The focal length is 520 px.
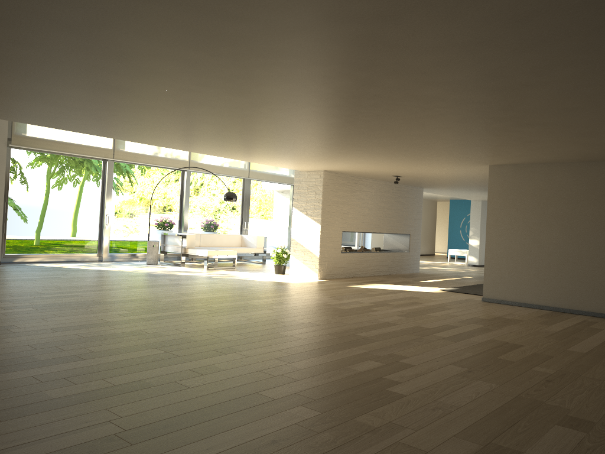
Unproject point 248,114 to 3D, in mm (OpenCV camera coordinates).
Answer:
(-503, -979, 4877)

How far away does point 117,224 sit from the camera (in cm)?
1089

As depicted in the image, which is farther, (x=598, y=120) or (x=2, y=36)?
(x=598, y=120)

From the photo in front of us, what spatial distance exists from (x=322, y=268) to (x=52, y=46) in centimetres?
676

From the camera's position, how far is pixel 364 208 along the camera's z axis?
10324 millimetres

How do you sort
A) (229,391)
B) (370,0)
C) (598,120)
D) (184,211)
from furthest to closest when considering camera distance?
(184,211)
(598,120)
(229,391)
(370,0)

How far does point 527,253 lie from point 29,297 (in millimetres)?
6240

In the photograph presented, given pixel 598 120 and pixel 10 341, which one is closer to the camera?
pixel 10 341

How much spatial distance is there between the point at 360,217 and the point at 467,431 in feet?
25.5

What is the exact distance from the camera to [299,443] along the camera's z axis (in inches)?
90.3

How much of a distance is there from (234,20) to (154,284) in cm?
559

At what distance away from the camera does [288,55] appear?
10.2 feet

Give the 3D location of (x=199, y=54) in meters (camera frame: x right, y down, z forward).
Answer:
(-0.62, -1.00, 3.17)

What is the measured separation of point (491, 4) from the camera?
2274mm

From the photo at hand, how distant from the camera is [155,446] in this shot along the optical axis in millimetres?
2194

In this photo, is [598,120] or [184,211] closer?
[598,120]

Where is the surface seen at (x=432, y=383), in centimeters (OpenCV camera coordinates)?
(82, 103, 330)

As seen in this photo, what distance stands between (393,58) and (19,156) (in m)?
8.56

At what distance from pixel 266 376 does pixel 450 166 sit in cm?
559

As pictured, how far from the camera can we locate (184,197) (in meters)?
12.0

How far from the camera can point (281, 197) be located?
14490 mm

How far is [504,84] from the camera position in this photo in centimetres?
347

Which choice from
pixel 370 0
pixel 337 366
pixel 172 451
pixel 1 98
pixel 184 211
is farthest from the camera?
pixel 184 211
